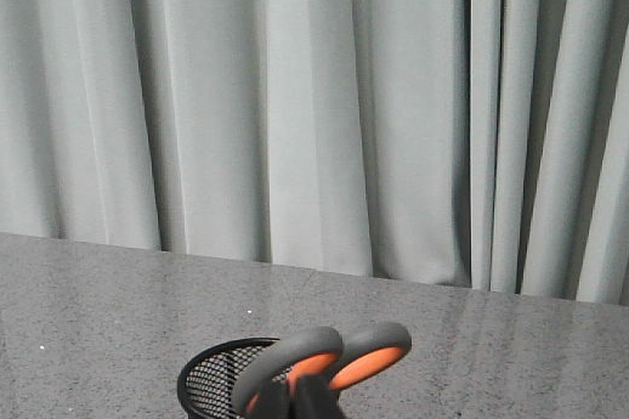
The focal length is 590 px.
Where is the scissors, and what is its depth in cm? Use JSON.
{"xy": [345, 361], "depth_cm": 24.8}
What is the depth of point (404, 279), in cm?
75.6
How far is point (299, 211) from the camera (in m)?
0.720
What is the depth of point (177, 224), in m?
0.791
